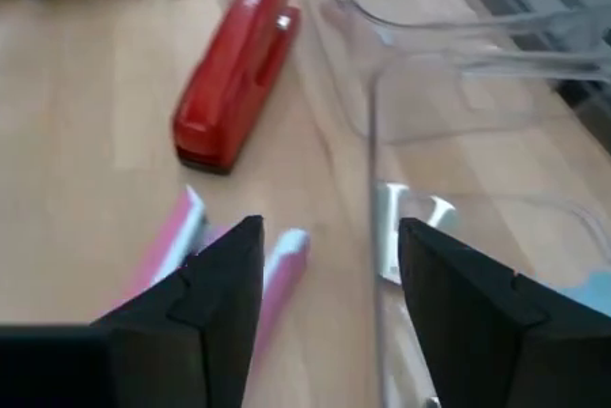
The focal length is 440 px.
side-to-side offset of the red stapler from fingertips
Left by 4.8cm.
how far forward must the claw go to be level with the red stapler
19.0cm.
